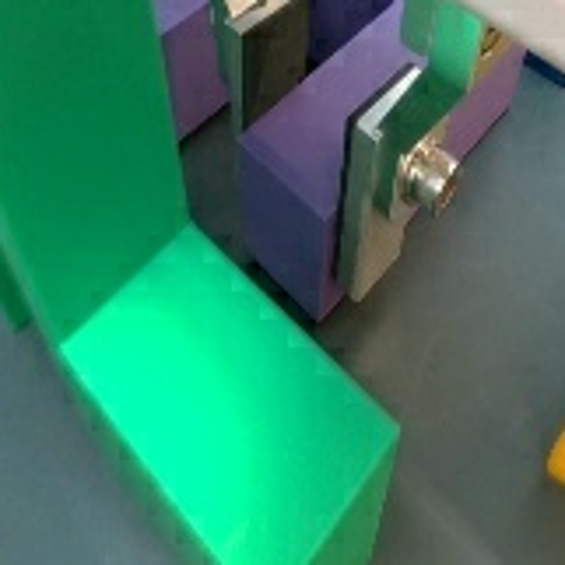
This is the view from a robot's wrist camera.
Q: Would you say the spot at (177, 247) is behind the spot at (408, 507), depth-wise, from the camera's view?
A: nope
Q: Which is closest to the camera between the spot at (482, 549) and the spot at (464, 121)?
A: the spot at (482, 549)
Q: How far does the camera sit from the spot at (219, 29)?
A: approximately 150 millimetres
Q: Quick one: the spot at (503, 479) nearer the lens than the spot at (394, 268)?
A: yep
Q: Calculate the distance from the spot at (464, 121) to the spot at (482, 549).
A: approximately 98 millimetres
